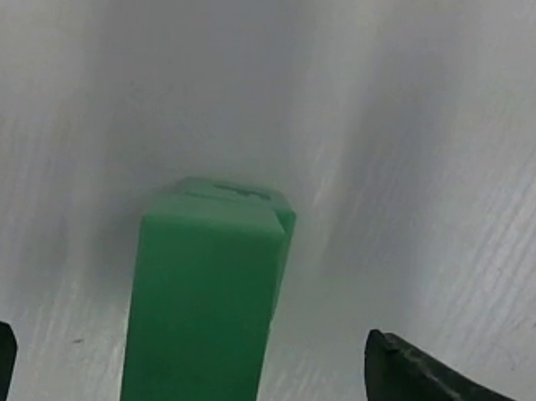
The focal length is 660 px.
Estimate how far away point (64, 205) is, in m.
0.190
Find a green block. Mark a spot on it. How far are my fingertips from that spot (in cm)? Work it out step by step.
Where the fingertips would meet: at (184, 343), depth: about 14.9 cm
Green block: at (213, 247), depth: about 13.3 cm
Forward = object depth - fingertip depth = 13.3 - 14.9 = -1.6 cm
Right of the fingertips: about 0.7 cm
Down from the fingertips: about -2.1 cm
Straight-line distance = sqrt(forward^2 + right^2 + down^2) = sqrt((-1.6)^2 + 0.7^2 + (-2.1)^2) = 2.7 cm
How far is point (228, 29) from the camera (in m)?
0.177
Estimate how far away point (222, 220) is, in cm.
13.4
